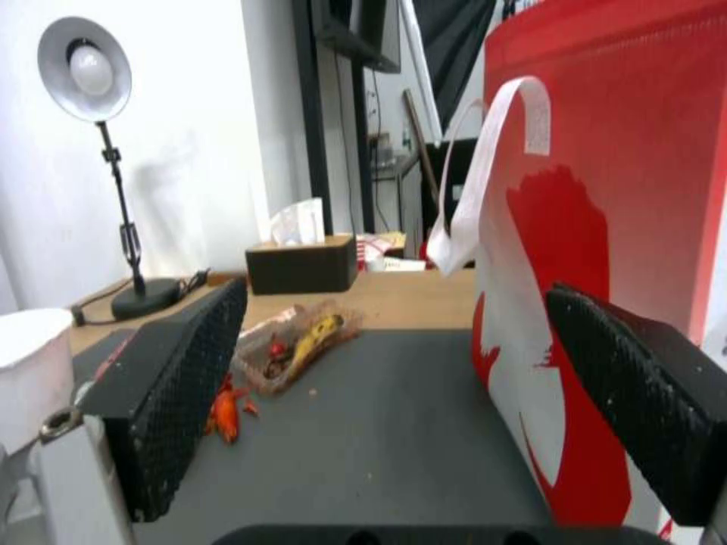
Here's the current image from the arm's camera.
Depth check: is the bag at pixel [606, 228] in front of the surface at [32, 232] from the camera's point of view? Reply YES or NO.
YES
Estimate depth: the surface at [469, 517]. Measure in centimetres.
31.2 centimetres
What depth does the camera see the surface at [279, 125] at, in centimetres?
94.1 centimetres
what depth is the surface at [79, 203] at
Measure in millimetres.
1020 millimetres
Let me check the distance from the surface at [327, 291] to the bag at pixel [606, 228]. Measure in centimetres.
63.2 centimetres
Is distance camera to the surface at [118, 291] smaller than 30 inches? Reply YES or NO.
NO
